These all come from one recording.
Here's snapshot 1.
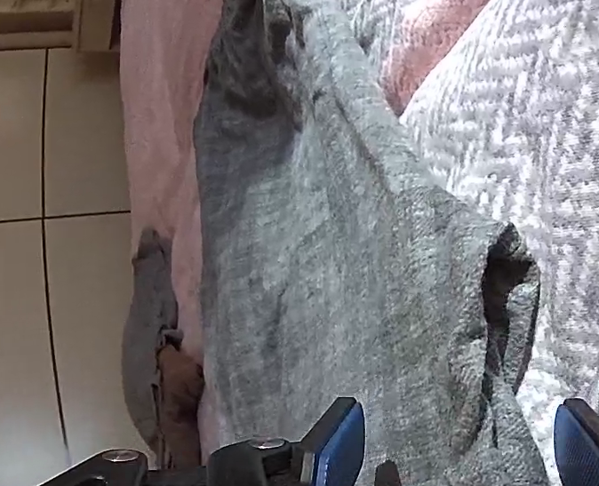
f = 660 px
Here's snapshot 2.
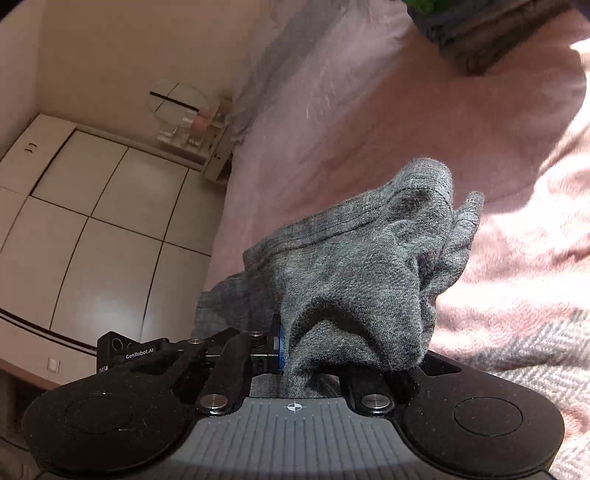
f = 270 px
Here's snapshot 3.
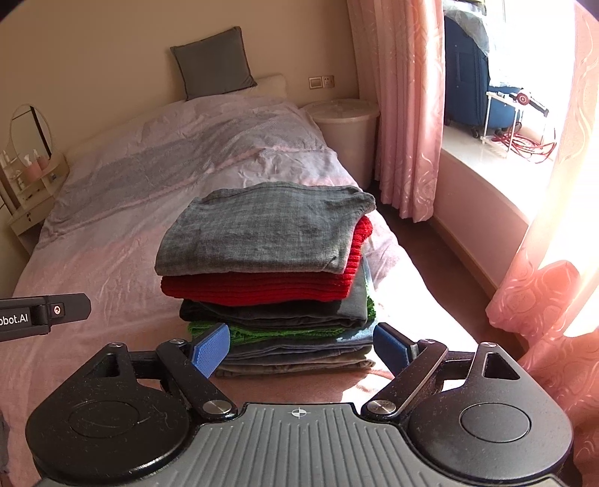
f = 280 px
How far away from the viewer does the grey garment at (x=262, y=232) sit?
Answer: 35 cm.
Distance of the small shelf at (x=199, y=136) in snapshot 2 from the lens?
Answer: 202 cm.
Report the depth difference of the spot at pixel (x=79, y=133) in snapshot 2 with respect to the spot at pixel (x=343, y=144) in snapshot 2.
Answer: 126 cm.
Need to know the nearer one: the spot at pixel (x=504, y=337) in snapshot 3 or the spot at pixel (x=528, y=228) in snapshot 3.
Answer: The spot at pixel (x=528, y=228) in snapshot 3.
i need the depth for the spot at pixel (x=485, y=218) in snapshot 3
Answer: 97 cm.
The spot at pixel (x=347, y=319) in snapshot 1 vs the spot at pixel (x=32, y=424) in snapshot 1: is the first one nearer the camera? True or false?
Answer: True.
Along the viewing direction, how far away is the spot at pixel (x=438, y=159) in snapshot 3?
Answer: 117 cm.
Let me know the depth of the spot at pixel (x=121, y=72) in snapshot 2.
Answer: 142 cm.
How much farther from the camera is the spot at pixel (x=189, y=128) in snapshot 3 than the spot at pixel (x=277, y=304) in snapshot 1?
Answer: 80 cm.
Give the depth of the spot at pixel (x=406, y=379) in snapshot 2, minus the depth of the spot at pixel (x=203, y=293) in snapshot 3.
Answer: -29 cm.
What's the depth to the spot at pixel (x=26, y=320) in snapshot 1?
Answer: 194 cm.
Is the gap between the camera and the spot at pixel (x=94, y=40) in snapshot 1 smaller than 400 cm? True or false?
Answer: True.
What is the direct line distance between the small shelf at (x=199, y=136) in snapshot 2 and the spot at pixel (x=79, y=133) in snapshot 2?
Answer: 119 cm.
